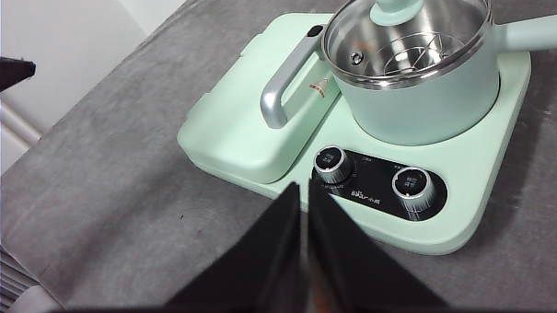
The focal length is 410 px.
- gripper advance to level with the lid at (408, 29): 27.5 cm
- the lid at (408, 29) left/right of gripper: right
